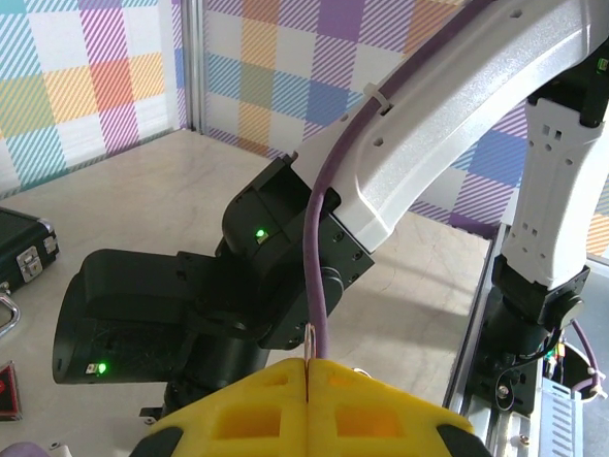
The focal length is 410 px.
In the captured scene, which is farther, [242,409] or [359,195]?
[359,195]

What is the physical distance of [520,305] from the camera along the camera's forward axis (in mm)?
439

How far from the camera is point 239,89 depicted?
36.60 inches

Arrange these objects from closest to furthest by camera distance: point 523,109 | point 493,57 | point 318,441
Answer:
1. point 318,441
2. point 493,57
3. point 523,109

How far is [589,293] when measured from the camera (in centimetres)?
62.4

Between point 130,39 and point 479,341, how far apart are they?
80.5 centimetres

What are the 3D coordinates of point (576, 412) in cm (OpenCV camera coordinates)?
(30.3, 20.5, 44.7)

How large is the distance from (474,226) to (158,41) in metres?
0.752

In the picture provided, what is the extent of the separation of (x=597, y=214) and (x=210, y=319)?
0.730 meters

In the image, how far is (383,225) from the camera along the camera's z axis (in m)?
0.224

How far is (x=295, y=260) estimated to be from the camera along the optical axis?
215 mm

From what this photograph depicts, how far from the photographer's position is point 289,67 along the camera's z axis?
0.847 meters

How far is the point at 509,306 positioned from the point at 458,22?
0.349m

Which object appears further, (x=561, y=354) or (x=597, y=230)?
(x=597, y=230)

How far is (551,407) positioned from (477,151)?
1.471 feet

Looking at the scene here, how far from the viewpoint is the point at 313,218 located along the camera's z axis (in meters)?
0.205

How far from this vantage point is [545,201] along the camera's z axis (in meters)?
0.351

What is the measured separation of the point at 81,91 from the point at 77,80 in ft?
0.062

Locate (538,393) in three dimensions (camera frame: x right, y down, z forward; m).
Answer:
(0.269, 0.190, 0.461)

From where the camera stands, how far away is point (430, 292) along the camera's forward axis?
0.583 m

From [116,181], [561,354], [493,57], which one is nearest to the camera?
[493,57]

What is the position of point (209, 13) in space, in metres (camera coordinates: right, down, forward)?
(-0.208, -0.468, 0.878)

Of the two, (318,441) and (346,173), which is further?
(346,173)
